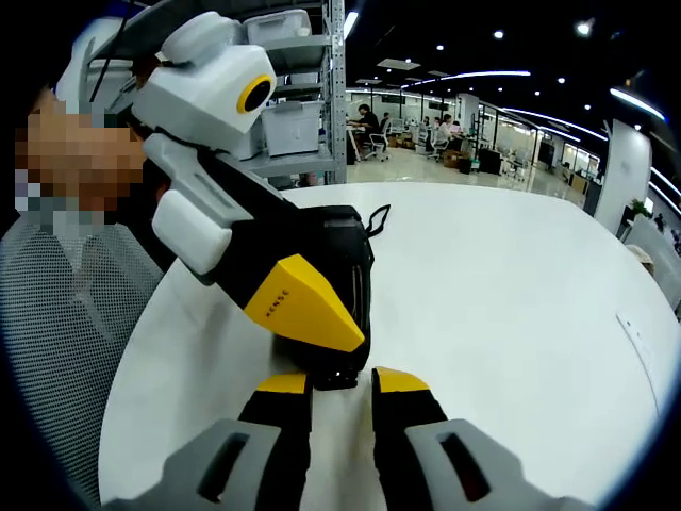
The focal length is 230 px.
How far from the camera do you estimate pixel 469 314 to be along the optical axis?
6.49 inches

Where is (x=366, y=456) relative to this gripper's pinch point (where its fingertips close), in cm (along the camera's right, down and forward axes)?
(0.8, 4.1, -3.8)

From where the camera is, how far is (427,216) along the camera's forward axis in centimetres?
31.3

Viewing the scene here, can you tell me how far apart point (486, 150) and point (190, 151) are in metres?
5.289

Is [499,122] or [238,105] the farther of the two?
[499,122]

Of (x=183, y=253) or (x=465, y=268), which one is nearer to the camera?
(x=183, y=253)

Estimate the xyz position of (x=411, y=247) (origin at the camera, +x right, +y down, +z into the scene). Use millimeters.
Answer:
(76, -18, 246)

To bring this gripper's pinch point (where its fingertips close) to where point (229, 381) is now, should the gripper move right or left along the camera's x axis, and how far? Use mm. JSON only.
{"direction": "left", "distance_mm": 81}

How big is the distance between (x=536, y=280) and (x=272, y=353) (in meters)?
0.282

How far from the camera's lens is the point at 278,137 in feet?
2.935

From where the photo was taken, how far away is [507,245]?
0.250 metres

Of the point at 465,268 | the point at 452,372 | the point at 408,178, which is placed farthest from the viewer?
the point at 408,178

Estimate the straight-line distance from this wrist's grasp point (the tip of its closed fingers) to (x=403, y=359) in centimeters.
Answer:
3.8

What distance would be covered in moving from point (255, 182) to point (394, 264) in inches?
5.88

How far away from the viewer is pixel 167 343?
0.458ft

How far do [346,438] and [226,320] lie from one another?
0.130m

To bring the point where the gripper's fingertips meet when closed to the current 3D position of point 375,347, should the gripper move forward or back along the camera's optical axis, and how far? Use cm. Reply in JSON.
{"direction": "forward", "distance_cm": 2.2}

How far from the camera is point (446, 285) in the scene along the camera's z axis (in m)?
0.195

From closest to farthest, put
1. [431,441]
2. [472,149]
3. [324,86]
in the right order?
[431,441] < [324,86] < [472,149]

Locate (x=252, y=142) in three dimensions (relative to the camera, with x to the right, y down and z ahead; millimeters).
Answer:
(-470, -625, 967)

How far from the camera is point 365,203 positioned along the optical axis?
35.0 cm

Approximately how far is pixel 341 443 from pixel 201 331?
0.137 metres

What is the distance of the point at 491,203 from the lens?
377mm

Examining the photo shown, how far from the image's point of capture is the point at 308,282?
0.258 ft

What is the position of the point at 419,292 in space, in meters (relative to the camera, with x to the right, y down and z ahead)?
(0.066, 0.025, 0.189)

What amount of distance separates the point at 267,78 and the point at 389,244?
206 mm

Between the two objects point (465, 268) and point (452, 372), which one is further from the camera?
point (465, 268)
